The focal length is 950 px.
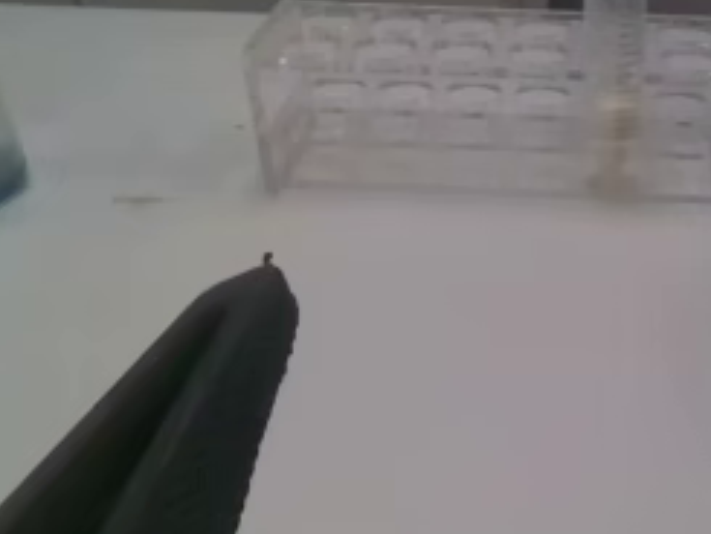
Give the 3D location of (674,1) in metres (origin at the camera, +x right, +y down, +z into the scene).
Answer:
(0.423, -0.357, 1.227)

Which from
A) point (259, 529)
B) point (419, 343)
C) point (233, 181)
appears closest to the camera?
point (259, 529)

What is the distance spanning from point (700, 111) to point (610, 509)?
0.228 metres

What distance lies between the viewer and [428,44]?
1.654 feet

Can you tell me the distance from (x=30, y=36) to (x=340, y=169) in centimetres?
30.7

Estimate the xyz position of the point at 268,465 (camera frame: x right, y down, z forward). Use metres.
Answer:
(-0.030, 0.071, 0.347)

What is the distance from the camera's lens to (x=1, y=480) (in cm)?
35.9

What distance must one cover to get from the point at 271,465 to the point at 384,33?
258 mm

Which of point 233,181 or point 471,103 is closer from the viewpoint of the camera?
point 471,103

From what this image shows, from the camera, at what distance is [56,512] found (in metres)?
0.088

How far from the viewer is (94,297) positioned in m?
0.445

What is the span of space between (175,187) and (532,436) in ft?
0.843

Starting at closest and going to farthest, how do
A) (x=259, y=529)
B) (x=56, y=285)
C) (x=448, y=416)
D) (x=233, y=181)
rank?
(x=259, y=529) < (x=448, y=416) < (x=56, y=285) < (x=233, y=181)

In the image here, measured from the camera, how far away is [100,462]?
0.306 feet

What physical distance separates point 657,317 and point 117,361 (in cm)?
22.1

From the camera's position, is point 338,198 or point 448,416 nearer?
point 448,416

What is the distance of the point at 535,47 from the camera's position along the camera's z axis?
49.4cm

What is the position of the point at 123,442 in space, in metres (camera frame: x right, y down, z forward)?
(-0.021, 0.017, 0.096)

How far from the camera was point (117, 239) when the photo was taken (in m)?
0.482

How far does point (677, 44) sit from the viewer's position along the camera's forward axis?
1.576 feet

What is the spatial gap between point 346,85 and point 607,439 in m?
0.235

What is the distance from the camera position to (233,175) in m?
0.523

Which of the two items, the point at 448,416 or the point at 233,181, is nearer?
the point at 448,416
